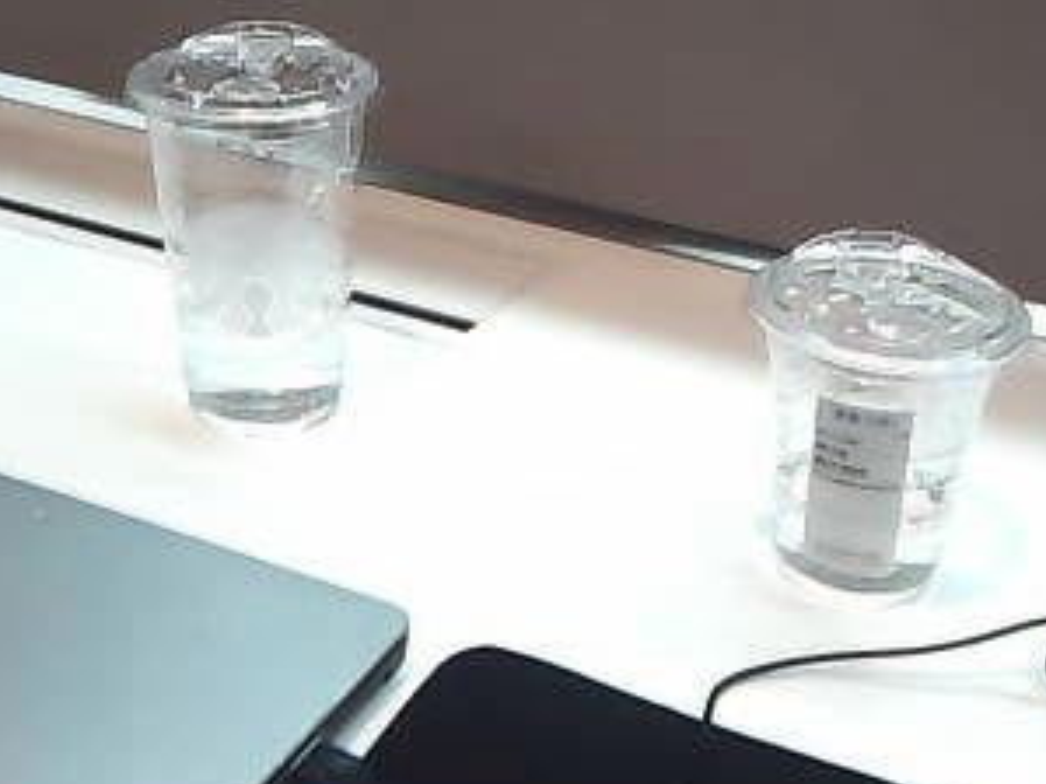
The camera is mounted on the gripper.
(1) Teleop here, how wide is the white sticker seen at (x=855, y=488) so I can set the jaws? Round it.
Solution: 3 centimeters
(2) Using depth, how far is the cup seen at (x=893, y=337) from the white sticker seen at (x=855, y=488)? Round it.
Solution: 5 centimeters
